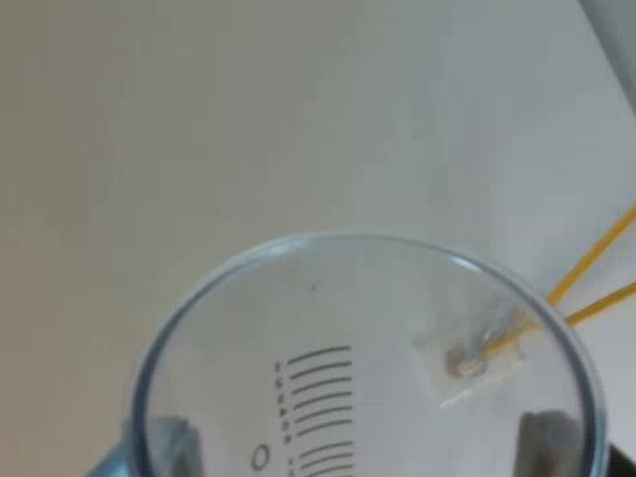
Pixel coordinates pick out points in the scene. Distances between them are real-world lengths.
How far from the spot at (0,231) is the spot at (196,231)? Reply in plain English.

Between the spot at (196,231) and the spot at (0,231), the distance is 166 millimetres.

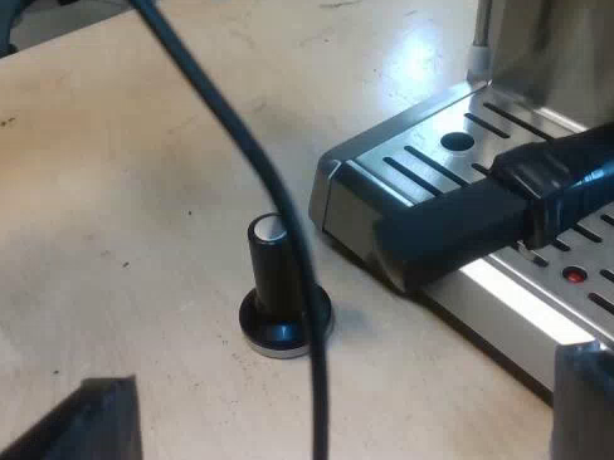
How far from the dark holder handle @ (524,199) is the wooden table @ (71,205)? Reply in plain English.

Between the wooden table @ (71,205) and the dark holder handle @ (524,199), the distance is 352 millimetres.

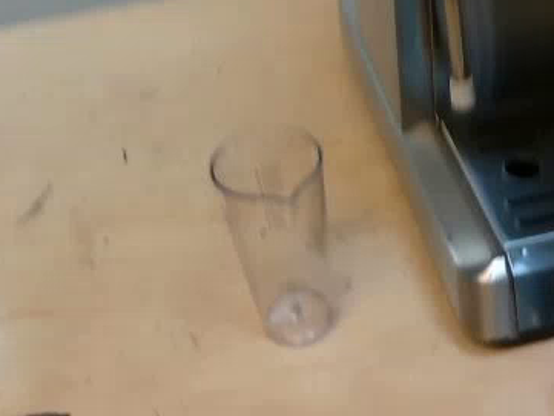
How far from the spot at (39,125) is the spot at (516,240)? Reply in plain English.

Between the spot at (516,240) and the spot at (39,125), the distance is 377 millimetres.

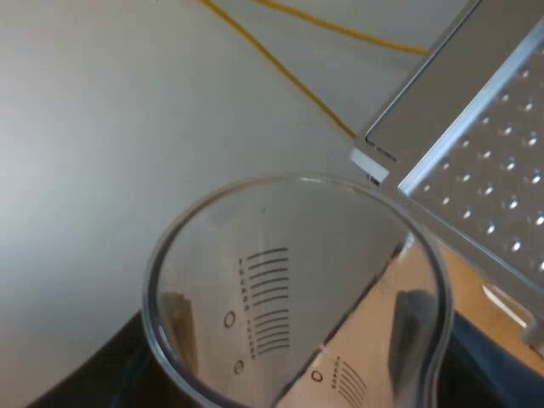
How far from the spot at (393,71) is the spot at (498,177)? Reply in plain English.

Between the spot at (498,177) and the spot at (393,71), the distance is 526 millimetres.

